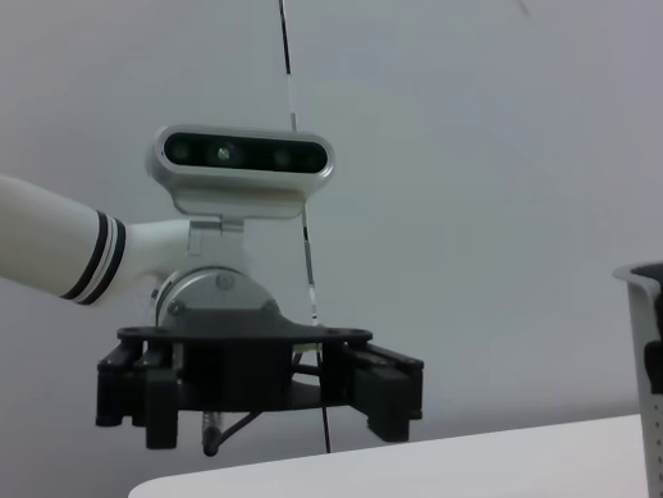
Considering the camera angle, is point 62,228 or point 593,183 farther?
point 593,183

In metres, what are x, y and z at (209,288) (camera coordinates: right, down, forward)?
(-0.070, 0.023, 0.441)

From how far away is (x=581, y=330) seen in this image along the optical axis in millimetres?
815

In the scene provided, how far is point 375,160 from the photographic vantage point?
2.507ft

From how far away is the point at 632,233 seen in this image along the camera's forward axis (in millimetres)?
804

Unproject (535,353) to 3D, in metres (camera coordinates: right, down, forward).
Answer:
(0.212, 0.109, 0.813)

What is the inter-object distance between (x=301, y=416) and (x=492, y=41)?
16.58 inches

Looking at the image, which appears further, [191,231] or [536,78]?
[536,78]

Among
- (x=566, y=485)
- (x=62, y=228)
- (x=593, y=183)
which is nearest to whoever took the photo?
(x=62, y=228)

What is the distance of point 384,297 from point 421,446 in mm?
152

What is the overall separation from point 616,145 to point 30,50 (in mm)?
576

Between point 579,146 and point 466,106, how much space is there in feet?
0.40

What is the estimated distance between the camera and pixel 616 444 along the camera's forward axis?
29.82 inches

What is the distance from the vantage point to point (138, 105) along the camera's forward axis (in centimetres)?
73.6

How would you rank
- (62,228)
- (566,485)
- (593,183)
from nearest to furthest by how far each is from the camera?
(62,228) → (566,485) → (593,183)

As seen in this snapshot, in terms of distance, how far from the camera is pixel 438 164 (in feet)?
2.53

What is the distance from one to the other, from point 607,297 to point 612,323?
1.11 inches

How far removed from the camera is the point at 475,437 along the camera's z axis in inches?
31.18

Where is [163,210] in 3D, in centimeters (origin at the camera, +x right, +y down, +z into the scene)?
(-16.4, -3.8, 75.5)

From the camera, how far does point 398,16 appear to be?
2.438ft

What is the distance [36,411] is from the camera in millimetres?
769

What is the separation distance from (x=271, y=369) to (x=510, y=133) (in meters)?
0.50

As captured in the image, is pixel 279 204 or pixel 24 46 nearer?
pixel 279 204
